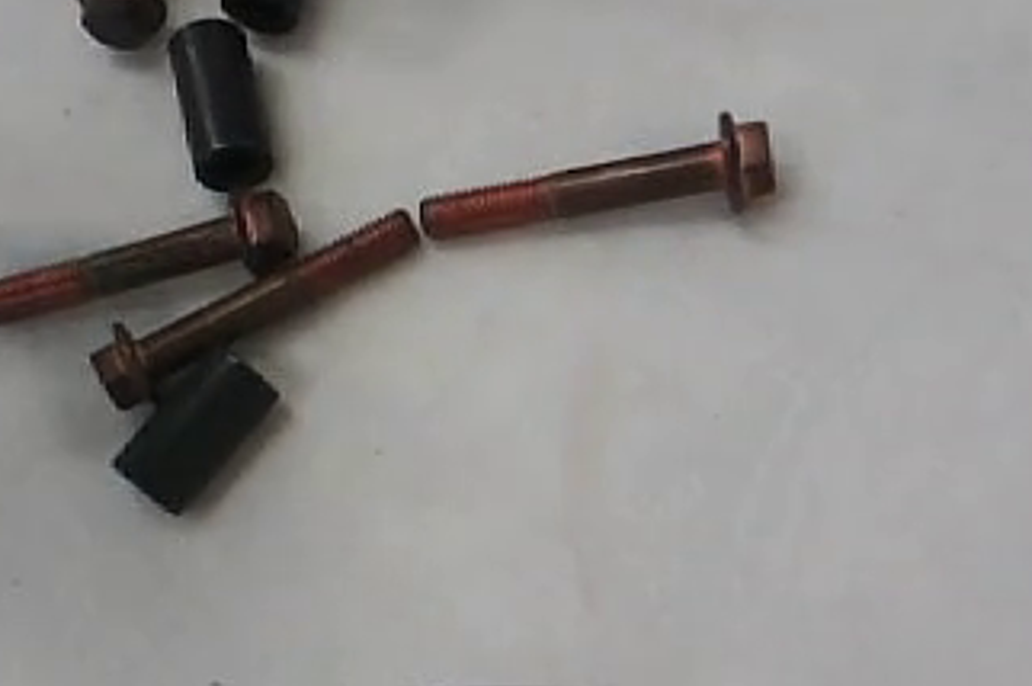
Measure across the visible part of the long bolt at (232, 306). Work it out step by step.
True span ≈ 6.9 cm
Edges: (99, 380), (402, 212)
Span in the image = √((402 - 99)² + (380 - 212)²) = 346 px
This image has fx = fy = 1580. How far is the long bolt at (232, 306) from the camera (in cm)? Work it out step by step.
Distance = focal length × true span / span in the image = 1580 × 6.9 / 346 = 31.5 cm
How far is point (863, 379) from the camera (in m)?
0.299
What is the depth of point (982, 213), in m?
0.302
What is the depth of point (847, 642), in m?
0.288
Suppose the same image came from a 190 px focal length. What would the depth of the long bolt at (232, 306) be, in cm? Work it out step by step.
Distance = focal length × true span / span in the image = 190 × 6.9 / 346 = 3.8 cm
